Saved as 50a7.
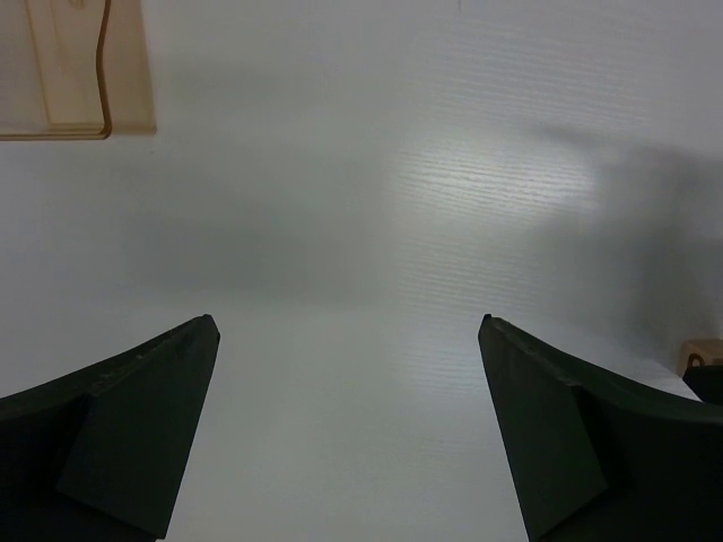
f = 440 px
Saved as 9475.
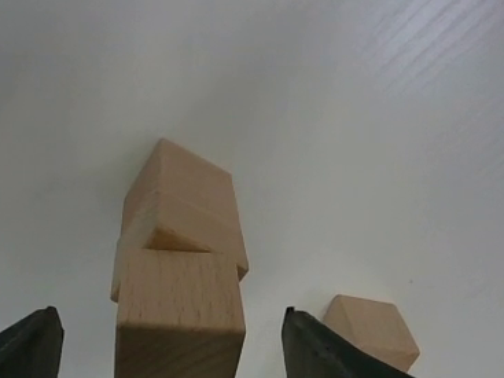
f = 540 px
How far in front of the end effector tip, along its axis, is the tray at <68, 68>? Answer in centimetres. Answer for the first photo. Looks like 18.3 centimeters.
